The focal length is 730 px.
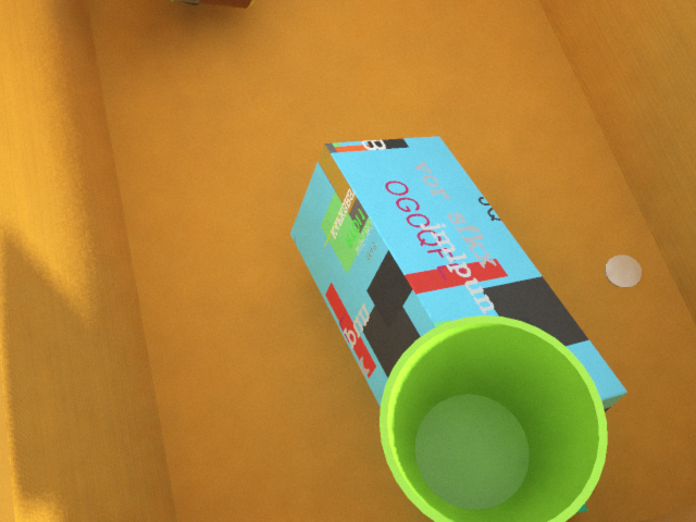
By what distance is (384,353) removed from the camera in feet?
1.392

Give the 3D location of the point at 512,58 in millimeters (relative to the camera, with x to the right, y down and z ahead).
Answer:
(135, -166, 598)

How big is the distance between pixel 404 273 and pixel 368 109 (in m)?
0.235

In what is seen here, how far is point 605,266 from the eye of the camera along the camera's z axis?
527 mm

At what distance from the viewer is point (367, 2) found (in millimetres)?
631

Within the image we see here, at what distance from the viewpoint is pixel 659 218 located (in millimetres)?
515

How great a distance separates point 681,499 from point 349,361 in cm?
23.1

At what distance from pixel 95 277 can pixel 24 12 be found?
182 mm

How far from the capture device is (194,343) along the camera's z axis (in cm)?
53.2

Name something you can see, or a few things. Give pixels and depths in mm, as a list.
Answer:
- cup (493, 424): 343 mm
- coin (623, 271): 523 mm

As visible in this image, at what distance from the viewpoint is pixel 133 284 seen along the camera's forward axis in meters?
0.545

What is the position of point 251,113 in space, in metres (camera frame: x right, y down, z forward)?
(-0.080, -0.122, 0.600)

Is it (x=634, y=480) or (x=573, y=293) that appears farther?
(x=573, y=293)

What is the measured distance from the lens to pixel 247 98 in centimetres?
60.6

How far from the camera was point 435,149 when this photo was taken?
0.483m

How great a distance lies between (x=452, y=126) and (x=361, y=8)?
14.2 cm

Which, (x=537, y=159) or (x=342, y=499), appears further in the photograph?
(x=537, y=159)

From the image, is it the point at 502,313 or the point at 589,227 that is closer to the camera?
the point at 502,313
